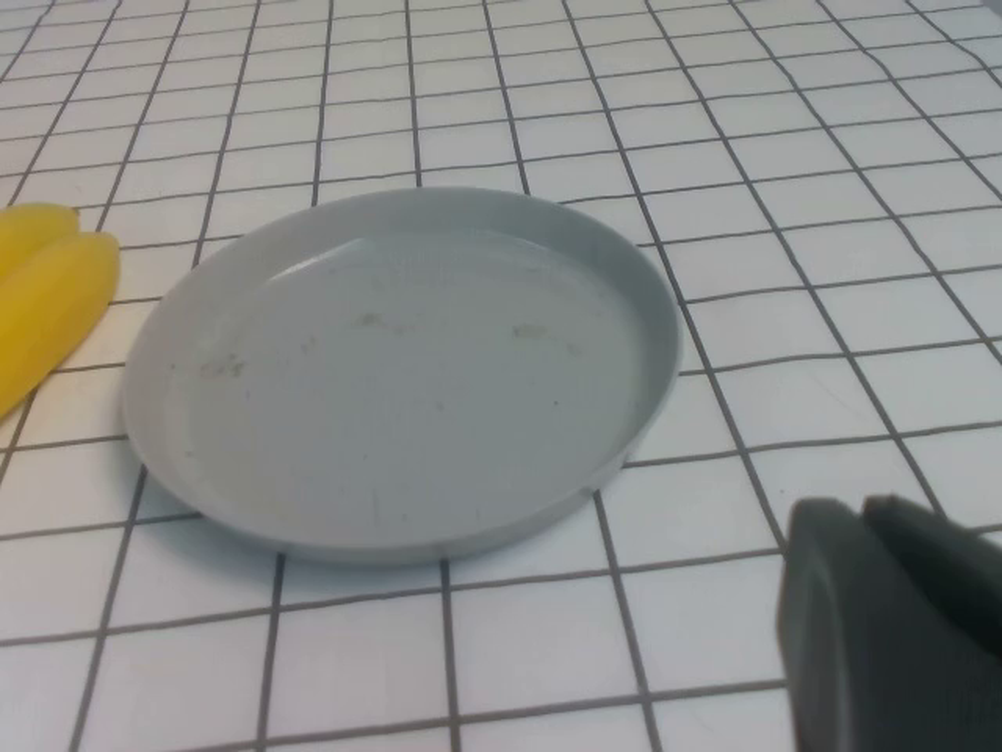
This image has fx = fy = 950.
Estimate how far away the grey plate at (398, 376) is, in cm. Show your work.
True size ≈ 18.5 cm
Opposite edges: (124, 394), (677, 359)
Size in pixels = √((677 - 124)² + (394 - 359)²) = 554 px
Depth = focal length × true size / size in pixels = 950 × 18.5 / 554 = 31.7 cm
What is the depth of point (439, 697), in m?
0.246
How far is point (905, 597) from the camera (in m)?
0.084
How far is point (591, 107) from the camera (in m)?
0.495
